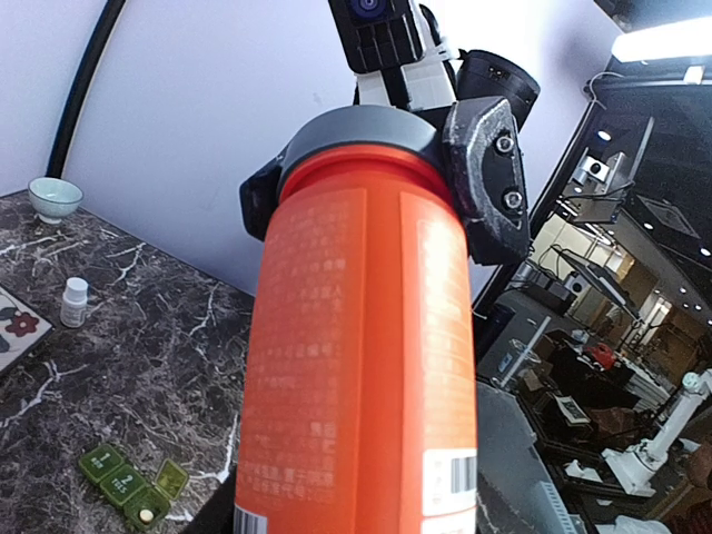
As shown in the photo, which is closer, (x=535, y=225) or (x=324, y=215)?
(x=324, y=215)

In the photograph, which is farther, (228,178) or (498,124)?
(228,178)

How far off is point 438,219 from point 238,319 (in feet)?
1.959

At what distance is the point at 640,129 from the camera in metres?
0.552

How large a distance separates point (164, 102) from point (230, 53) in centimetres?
17.1

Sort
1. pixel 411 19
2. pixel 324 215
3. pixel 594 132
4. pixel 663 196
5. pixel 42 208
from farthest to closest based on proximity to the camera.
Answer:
1. pixel 663 196
2. pixel 594 132
3. pixel 42 208
4. pixel 411 19
5. pixel 324 215

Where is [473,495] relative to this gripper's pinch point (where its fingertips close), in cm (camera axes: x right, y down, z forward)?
(2.1, -1.2, -3.3)

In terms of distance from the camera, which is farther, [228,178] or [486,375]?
[486,375]

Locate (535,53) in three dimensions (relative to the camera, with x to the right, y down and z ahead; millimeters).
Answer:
(389, -442, 634)

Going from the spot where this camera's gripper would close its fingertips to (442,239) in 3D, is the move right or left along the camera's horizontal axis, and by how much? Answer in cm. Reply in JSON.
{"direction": "right", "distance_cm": 1.8}

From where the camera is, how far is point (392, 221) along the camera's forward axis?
76mm

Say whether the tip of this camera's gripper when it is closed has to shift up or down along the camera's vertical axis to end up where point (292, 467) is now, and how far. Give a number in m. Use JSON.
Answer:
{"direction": "up", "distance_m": 0.021}

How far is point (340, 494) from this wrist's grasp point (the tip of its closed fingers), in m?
0.045

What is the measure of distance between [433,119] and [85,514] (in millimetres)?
386

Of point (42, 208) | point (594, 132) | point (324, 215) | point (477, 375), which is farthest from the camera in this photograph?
point (477, 375)

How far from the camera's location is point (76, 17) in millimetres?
504

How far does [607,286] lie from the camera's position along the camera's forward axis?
0.629m

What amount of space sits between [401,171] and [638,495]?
106.1 cm

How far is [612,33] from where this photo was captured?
0.602 meters

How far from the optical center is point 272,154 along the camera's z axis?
2.342 feet

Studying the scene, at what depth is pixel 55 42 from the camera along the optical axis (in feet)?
1.613

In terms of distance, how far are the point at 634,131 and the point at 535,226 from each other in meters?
0.303

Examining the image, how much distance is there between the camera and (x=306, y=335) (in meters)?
0.067

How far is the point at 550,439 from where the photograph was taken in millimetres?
723

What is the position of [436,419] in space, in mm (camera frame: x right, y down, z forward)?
(15, 26, 60)

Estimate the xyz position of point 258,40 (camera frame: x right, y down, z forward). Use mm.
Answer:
(-170, -441, 636)

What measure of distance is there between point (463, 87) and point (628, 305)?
0.664 metres
